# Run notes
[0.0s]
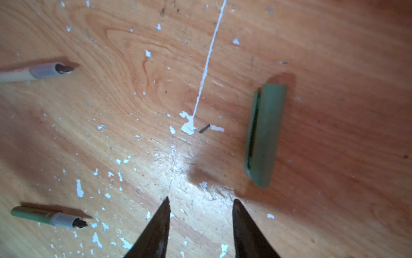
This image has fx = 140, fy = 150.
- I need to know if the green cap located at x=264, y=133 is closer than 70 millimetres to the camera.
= no
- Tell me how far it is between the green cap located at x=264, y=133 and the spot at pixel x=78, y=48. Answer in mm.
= 161
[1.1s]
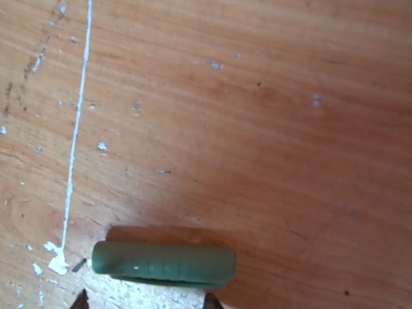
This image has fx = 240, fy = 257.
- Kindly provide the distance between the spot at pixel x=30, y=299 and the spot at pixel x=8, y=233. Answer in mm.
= 35
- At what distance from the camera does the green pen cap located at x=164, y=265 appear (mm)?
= 93
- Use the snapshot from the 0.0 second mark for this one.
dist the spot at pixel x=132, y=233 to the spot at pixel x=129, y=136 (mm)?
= 92
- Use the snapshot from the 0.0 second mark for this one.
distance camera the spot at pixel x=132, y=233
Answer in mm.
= 141
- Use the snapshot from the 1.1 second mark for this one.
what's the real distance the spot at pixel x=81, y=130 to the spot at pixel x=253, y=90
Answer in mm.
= 73
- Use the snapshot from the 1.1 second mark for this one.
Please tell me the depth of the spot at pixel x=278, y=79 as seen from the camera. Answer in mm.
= 99
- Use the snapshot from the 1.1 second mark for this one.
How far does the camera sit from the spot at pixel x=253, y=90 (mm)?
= 99
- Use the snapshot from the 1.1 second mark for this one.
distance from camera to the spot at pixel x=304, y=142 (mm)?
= 100
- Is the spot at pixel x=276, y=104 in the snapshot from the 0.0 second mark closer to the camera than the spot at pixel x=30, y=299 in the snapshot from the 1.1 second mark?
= yes
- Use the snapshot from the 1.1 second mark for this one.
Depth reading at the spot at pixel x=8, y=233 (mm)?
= 106
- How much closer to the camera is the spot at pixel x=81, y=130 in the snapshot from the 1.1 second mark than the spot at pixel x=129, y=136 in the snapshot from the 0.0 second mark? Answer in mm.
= 21
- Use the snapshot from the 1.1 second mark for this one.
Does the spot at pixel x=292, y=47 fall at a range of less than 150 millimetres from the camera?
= yes
